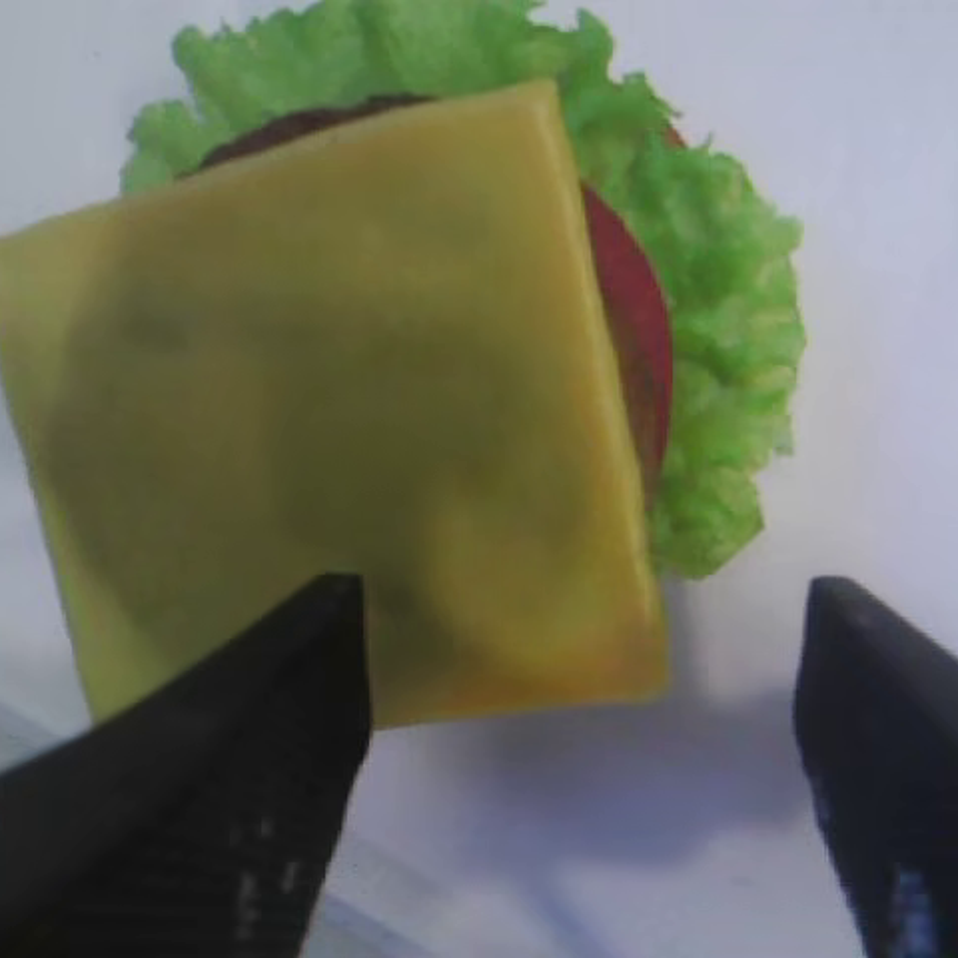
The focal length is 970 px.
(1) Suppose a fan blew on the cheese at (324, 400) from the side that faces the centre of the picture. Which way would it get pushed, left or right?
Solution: left
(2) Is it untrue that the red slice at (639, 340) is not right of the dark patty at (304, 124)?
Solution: yes
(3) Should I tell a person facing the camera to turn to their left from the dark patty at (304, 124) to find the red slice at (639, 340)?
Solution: yes
